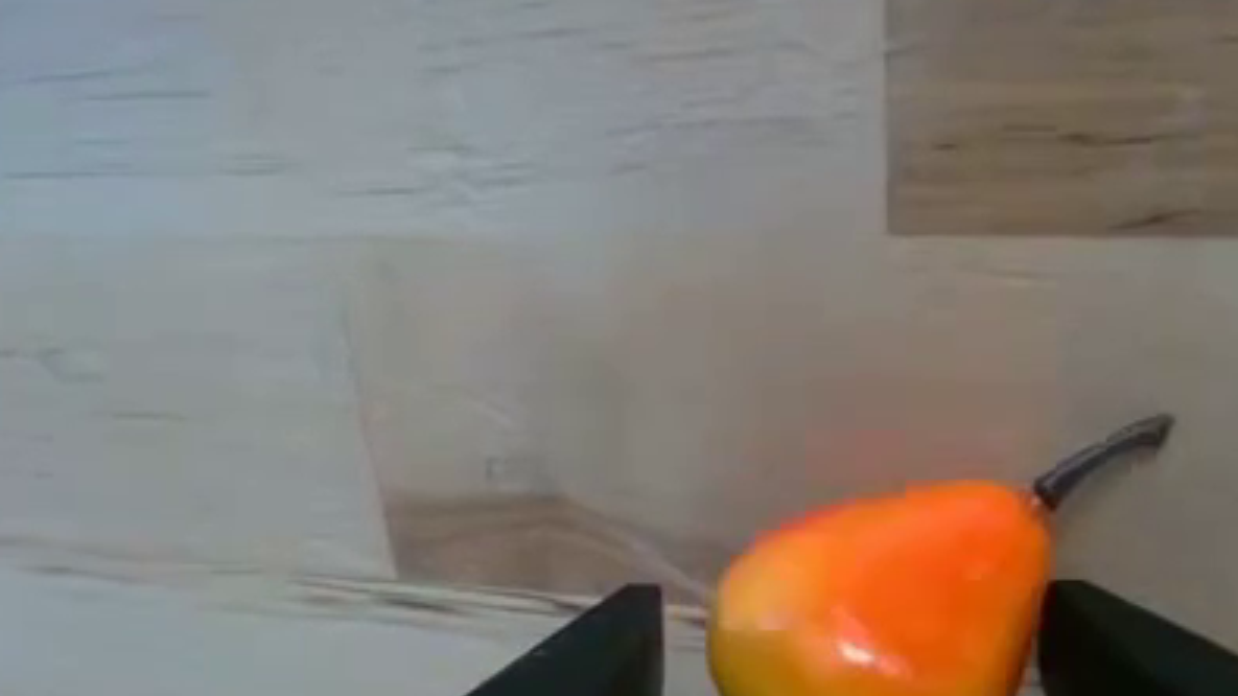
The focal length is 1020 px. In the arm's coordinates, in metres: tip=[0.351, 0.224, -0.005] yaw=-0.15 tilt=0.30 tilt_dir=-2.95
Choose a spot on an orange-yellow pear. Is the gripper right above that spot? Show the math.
Orange-yellow pear: at (869, 634)
Where the gripper would land: (873, 616)
Offset right in the picture ~ 0.003 m
Offset up in the picture ~ 0.009 m
Picture right, in the arm's axes = (cos(yaw), sin(yaw)) = (cos(-0.15), sin(-0.15)) = (0.989, -0.149)
Picture up, in the arm's axes = (-sin(yaw), cos(yaw)) = (0.149, 0.989)
Move = offset right * picture right + offset up * picture up = 0.003 * (0.989, -0.149) + 0.009 * (0.149, 0.989) = (0.004, 0.008) m
Target = tip + move = (0.351, 0.224) + (0.004, 0.008) = (0.355, 0.232) m
Length of the move = sqrt(0.004**2 + 0.008**2) = 0.009 m
Lined up (within 0.02 m)? 0.009 < 0.02, so yes
